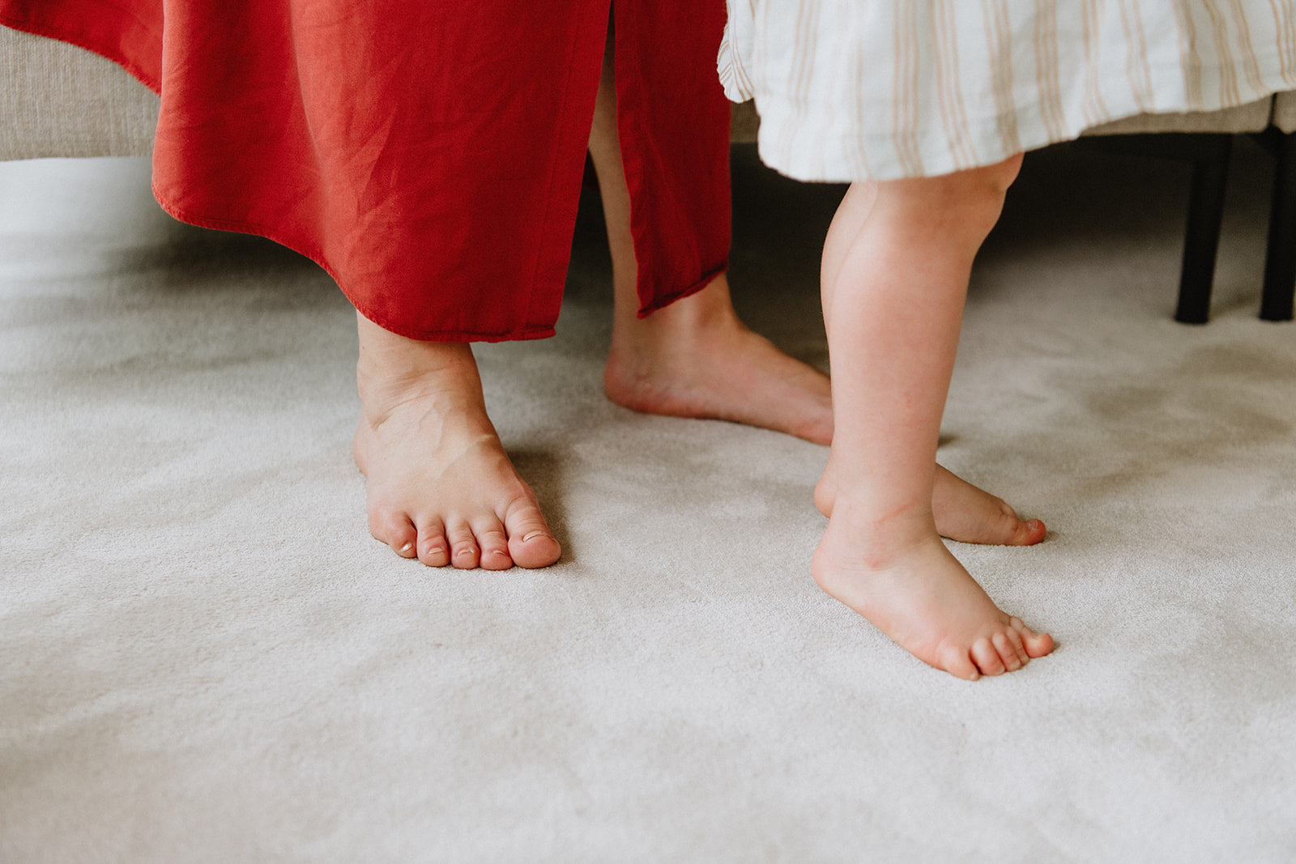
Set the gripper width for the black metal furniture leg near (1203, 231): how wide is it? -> 0.9in.
